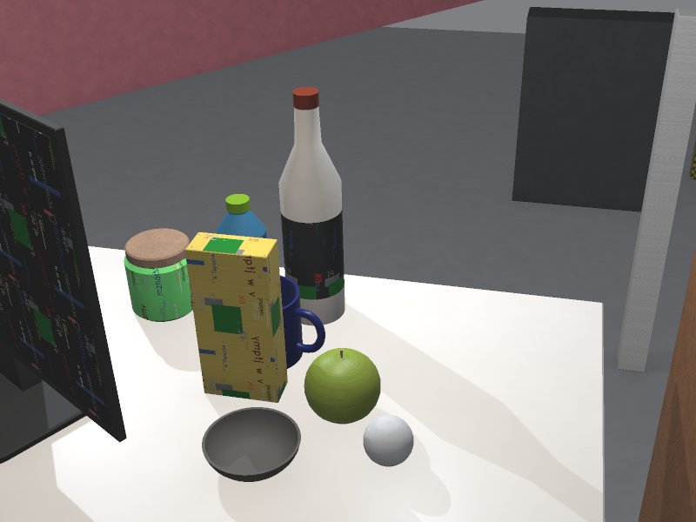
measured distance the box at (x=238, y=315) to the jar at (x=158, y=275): 20 cm
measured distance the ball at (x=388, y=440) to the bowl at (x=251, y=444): 15 cm
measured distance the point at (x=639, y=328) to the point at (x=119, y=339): 166 cm
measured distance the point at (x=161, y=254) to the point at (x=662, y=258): 155 cm
